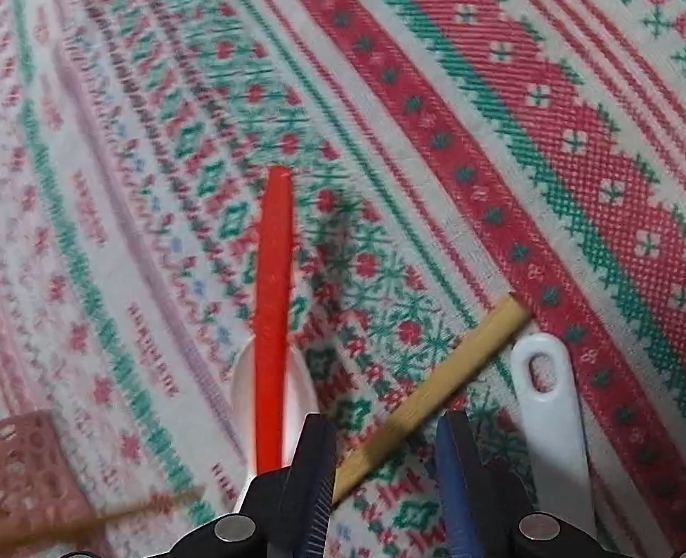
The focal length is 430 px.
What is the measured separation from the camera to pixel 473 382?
0.13 metres

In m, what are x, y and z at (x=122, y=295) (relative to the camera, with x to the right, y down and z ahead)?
(-0.093, 0.007, 0.199)

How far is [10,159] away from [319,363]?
24.6 centimetres

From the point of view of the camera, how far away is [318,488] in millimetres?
93

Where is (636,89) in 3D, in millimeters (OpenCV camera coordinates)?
(68, -45, 98)

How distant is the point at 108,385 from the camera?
21.2cm

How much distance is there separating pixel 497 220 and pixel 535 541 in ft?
0.25

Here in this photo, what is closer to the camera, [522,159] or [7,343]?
[522,159]

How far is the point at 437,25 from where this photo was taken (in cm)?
12.1

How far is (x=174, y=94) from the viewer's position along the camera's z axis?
0.17 meters

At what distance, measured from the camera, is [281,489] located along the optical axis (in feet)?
0.30

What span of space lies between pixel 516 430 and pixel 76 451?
231 mm

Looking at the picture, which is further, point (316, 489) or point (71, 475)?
point (71, 475)

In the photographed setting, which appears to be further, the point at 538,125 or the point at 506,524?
the point at 538,125

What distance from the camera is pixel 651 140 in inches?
3.87

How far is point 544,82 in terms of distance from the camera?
110mm

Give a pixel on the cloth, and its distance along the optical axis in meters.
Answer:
(408, 334), 0.136 meters

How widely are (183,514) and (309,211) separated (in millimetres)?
144
